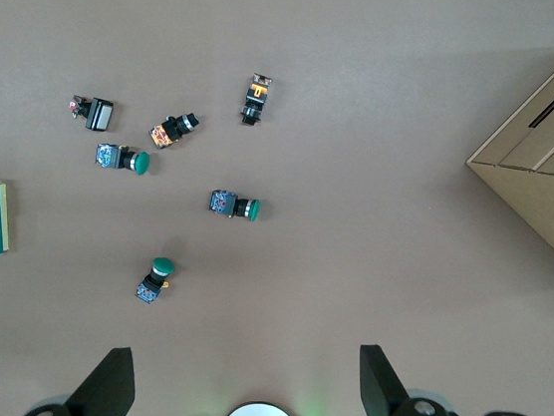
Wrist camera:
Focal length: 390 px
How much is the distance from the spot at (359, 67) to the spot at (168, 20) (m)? 0.308 m
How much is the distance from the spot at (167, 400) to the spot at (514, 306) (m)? 0.665 m
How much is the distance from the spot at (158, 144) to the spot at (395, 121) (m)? 0.382 m
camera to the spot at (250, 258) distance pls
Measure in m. 0.676 m
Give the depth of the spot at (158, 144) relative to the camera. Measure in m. 0.617 m
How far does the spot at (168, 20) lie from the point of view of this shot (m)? 0.603 m
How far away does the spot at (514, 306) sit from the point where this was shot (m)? 0.682 m
